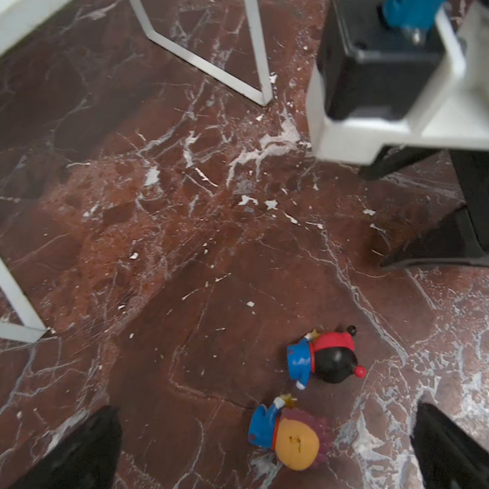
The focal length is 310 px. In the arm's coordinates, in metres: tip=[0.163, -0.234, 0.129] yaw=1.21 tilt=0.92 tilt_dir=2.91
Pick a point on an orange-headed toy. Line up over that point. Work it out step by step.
Orange-headed toy: pixel (298, 441)
Spot straight below the gripper: (291, 414)
Gap right in the image ≈ 0.004 m
Gap up in the image ≈ -0.013 m
Image right, in the arm's axes = (cos(yaw), sin(yaw)) = (cos(1.21), sin(1.21)) = (0.353, 0.936)
Image up, in the arm's axes = (-sin(yaw), cos(yaw)) = (-0.936, 0.353)
Move = gap right × image right + gap up × image up = 0.004 × (0.353, 0.936) + (-0.013) × (-0.936, 0.353) = (0.014, -0.001) m
Goal = tip + move = (0.163, -0.234) + (0.014, -0.001) = (0.177, -0.235) m
Length of the move = √(0.014² + (-0.001)²) = 0.014 m
Lined up before moving (within 0.02 m)? 0.014 < 0.02, so yes
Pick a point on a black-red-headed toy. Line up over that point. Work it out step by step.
Black-red-headed toy: pixel (331, 360)
Spot straight below the gripper: (291, 414)
Gap right in the image ≈ 0.027 m
Gap up in the image ≈ 0.028 m
Image right, in the arm's axes = (cos(yaw), sin(yaw)) = (cos(1.21), sin(1.21)) = (0.353, 0.936)
Image up, in the arm's axes = (-sin(yaw), cos(yaw)) = (-0.936, 0.353)
Move = gap right × image right + gap up × image up = 0.027 × (0.353, 0.936) + 0.028 × (-0.936, 0.353) = (-0.017, 0.035) m
Goal = tip + move = (0.163, -0.234) + (-0.017, 0.035) = (0.146, -0.199) m
Length of the move = √((-0.017)² + 0.035²) = 0.039 m
Lined up before moving (within 0.02 m)? 0.039 ≥ 0.02, so no
